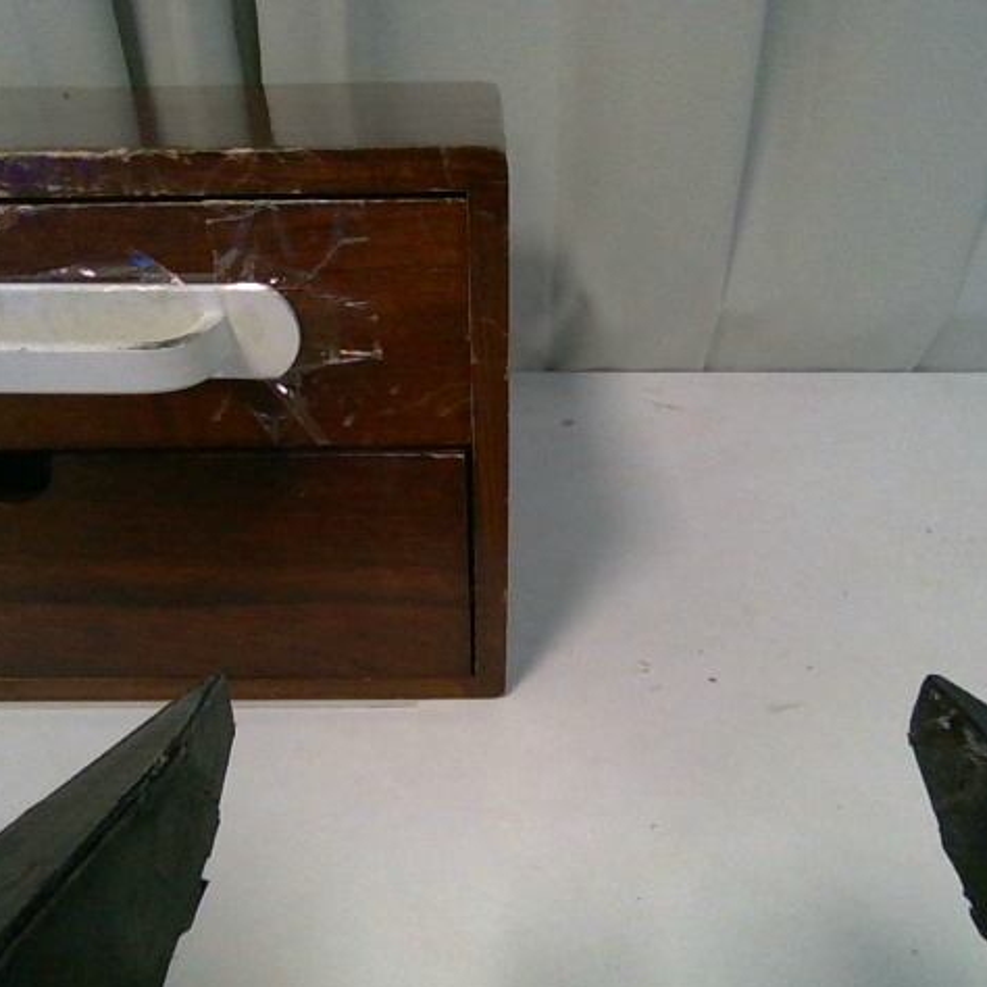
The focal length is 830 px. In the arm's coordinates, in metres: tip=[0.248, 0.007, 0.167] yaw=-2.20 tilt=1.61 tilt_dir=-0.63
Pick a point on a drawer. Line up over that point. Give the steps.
Drawer: at (386, 282)
Going straight down, the gripper lands: below the image
Offset right in the image ≈ -0.038 m
Offset up in the image ≈ 0.175 m
Image right, in the arm's axes = (cos(yaw), sin(yaw)) = (cos(-2.20), sin(-2.20)) = (-0.589, -0.808)
Image up, in the arm's axes = (-sin(yaw), cos(yaw)) = (0.808, -0.589)
Move = offset right * image right + offset up * image up = -0.038 * (-0.589, -0.808) + 0.175 * (0.808, -0.589) = (0.164, -0.072) m
Goal = tip + move = (0.248, 0.007) + (0.164, -0.072) = (0.412, -0.065) m
Distance to move = sqrt(0.164^2 + (-0.072)^2) = 0.179 m
Lined up to begin with (within 0.02 m)? 0.179 >= 0.02, so no
